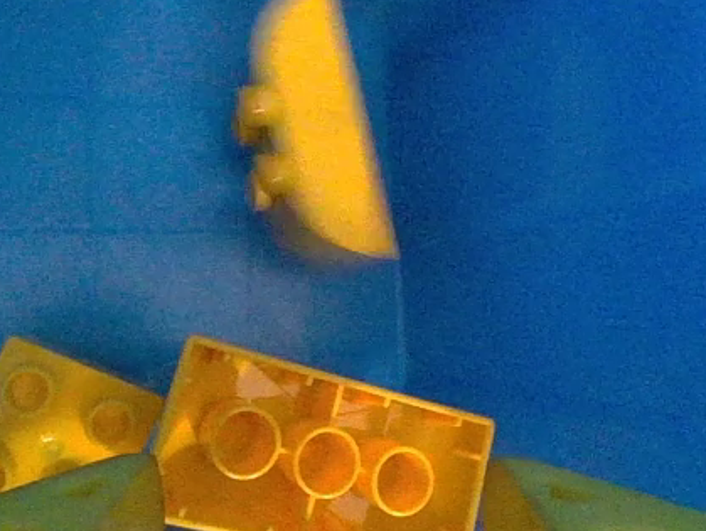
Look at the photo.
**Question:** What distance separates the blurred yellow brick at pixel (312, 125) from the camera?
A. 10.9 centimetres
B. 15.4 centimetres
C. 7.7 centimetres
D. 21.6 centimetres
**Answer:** B

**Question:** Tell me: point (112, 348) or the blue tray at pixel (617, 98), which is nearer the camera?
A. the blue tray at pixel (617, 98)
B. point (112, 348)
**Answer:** A

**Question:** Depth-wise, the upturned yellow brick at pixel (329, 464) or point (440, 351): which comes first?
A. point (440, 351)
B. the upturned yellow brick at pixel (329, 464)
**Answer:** B

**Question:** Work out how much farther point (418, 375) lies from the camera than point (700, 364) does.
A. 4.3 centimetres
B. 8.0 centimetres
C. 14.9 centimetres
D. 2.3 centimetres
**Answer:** B

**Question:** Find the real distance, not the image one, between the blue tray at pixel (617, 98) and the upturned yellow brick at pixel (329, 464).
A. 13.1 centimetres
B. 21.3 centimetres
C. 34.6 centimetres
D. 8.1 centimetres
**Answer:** D

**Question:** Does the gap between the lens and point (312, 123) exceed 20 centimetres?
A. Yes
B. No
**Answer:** B

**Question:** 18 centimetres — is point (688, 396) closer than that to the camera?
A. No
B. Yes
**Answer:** B

